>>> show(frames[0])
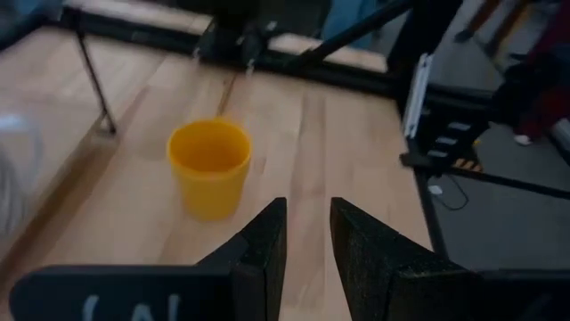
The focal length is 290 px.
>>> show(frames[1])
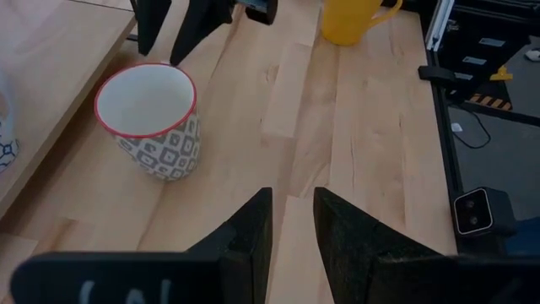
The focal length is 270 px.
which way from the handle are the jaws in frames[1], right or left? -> left
